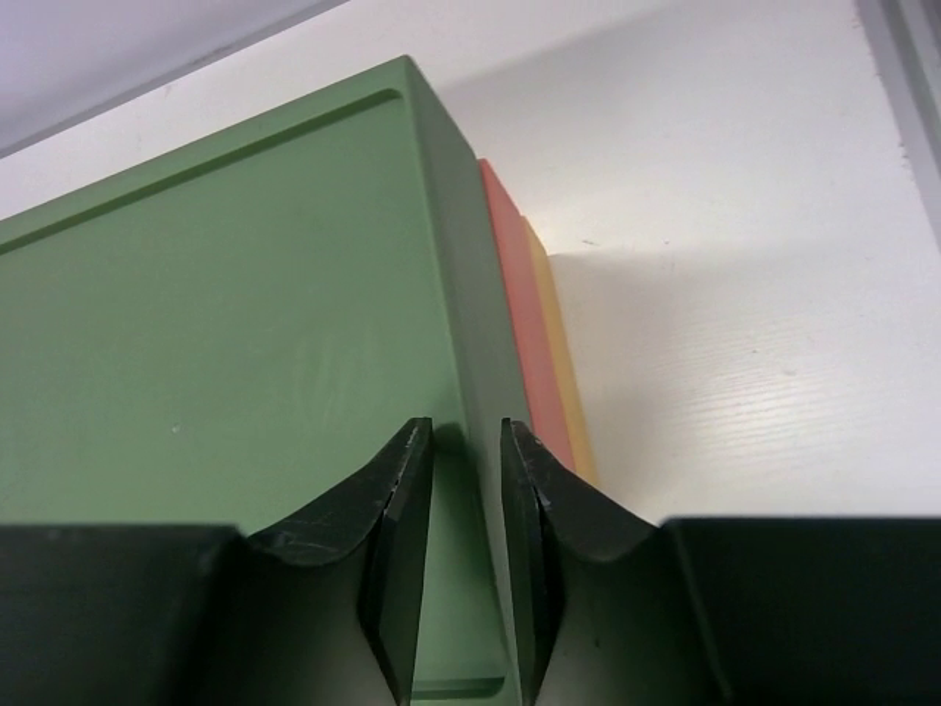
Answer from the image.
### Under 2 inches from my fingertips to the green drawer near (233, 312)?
no

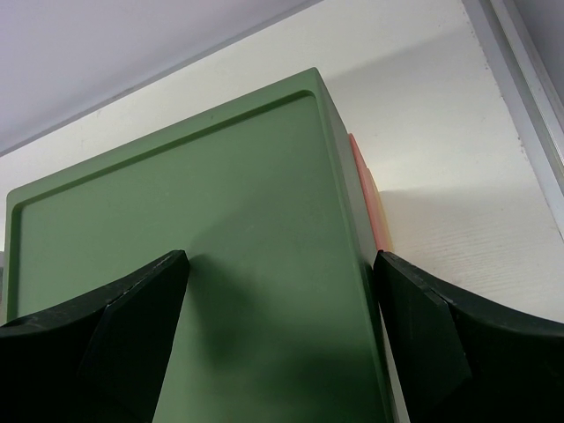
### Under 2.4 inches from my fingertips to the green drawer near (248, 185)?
yes

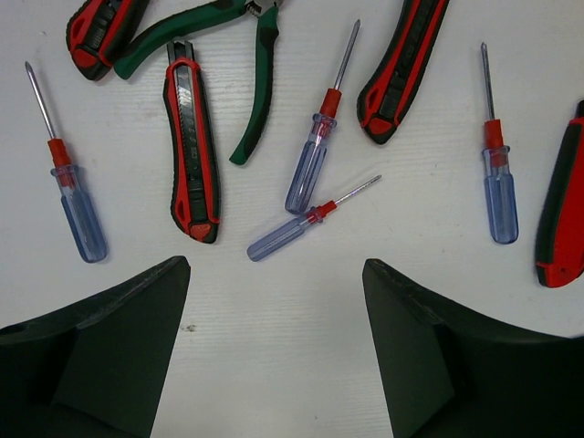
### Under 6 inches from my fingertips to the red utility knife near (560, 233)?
no

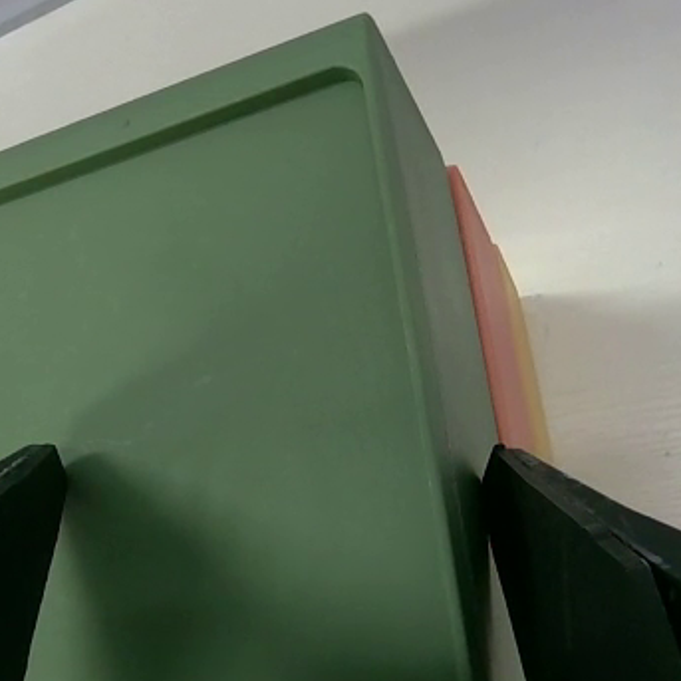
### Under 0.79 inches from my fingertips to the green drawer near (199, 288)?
no

